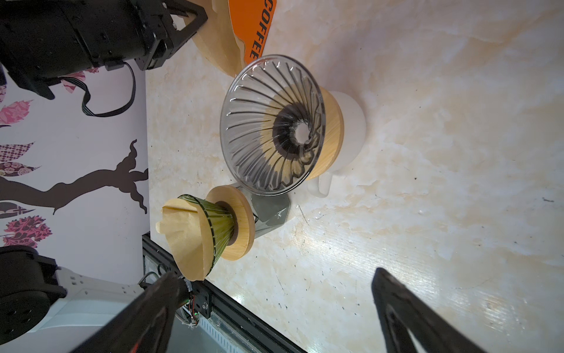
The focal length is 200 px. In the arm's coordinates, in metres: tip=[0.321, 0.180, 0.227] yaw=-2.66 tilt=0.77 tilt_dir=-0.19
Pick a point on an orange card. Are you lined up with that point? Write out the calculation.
Orange card: at (251, 13)
Going straight down, the gripper lands at: (368, 204)
Gap right in the picture ≈ -0.150 m
Gap up in the picture ≈ 0.262 m
Picture right, in the arm's axes = (cos(yaw), sin(yaw)) = (cos(-2.66), sin(-2.66)) = (-0.886, -0.463)
Picture up, in the arm's axes = (-sin(yaw), cos(yaw)) = (0.463, -0.886)
Move = gap right × picture right + gap up × picture up = -0.150 × (-0.886, -0.463) + 0.262 × (0.463, -0.886) = (0.254, -0.163) m
New position = tip + move = (0.321, 0.180) + (0.254, -0.163) = (0.575, 0.017) m
Distance to move = √(0.254² + (-0.163)²) = 0.302 m
Lined up (within 0.02 m)? 0.302 ≥ 0.02, so no
